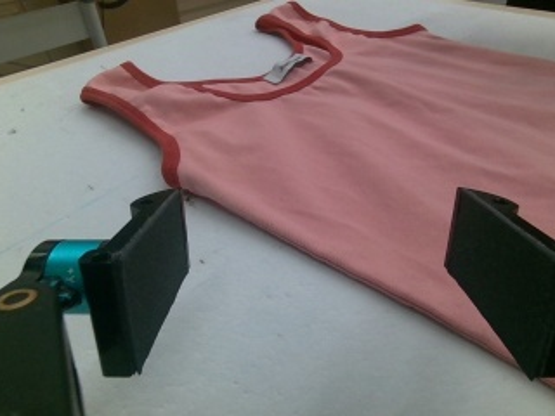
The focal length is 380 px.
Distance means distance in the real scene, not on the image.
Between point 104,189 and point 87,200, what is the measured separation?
0.035ft

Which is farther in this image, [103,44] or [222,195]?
[103,44]

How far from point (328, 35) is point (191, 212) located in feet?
0.920

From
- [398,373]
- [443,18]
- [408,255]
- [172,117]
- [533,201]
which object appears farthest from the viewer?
[443,18]

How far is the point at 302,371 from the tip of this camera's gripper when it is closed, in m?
0.050

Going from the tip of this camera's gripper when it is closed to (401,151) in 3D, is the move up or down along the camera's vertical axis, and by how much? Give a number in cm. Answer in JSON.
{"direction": "up", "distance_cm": 4.2}

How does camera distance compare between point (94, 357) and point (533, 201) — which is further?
point (533, 201)

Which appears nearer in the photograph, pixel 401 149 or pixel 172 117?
pixel 401 149

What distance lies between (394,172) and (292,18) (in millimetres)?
284

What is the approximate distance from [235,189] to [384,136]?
10.6 cm

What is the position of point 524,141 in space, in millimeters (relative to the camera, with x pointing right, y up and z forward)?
(156, 42, 232)

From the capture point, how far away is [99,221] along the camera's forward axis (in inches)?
7.36

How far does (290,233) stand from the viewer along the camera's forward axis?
17.6 centimetres

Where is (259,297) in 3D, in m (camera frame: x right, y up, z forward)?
(-0.007, -0.036, 0.150)

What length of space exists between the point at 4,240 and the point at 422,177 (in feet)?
0.700

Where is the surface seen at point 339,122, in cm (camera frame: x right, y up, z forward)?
(4.2, 5.9, 25.7)

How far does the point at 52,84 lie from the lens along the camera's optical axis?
318 millimetres

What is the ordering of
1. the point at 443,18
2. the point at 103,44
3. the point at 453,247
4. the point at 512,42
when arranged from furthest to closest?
the point at 103,44, the point at 443,18, the point at 512,42, the point at 453,247

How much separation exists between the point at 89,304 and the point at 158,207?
2.7 cm

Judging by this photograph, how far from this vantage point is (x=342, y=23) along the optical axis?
17.40 inches

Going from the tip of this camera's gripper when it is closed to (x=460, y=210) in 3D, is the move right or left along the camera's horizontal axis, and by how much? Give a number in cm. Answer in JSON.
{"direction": "right", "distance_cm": 3.6}

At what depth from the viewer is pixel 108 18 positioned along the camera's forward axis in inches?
65.44

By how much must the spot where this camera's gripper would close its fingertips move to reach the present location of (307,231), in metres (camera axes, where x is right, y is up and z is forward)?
(0.003, -0.004, 0.064)

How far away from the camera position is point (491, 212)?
3.36 inches

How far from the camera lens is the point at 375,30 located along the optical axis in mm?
422

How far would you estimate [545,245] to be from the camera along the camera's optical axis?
0.071m

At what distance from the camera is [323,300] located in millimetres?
148
